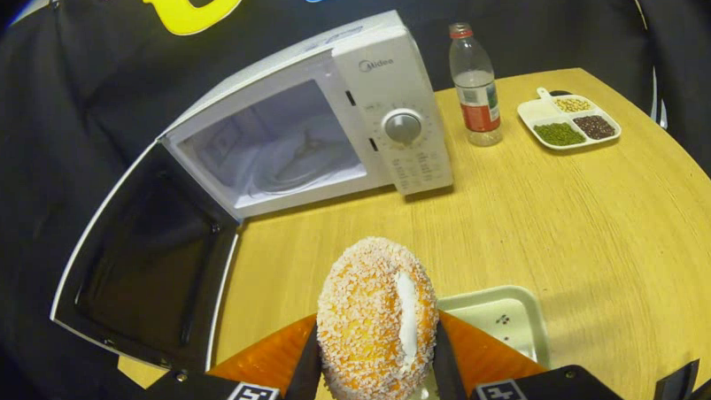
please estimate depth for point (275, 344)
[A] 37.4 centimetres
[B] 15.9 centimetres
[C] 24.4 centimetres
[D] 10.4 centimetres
D
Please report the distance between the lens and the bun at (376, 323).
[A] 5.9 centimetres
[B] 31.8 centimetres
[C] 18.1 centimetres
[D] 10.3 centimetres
D
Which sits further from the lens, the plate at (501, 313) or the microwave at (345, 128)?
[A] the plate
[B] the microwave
B
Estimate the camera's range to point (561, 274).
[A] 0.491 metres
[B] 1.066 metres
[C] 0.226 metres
C
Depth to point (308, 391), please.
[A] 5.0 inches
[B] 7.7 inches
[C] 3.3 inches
C
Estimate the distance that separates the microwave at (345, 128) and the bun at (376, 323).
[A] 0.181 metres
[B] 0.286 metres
B
